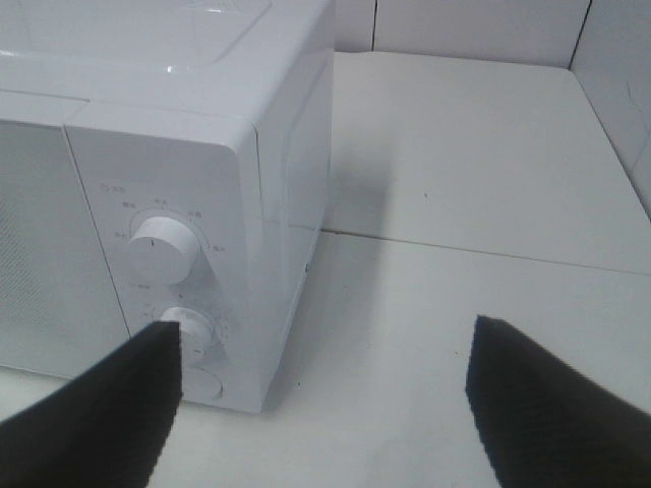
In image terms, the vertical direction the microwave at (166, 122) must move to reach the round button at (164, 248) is down.
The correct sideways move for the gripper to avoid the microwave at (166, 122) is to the right.
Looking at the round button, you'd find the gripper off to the right in this shot.
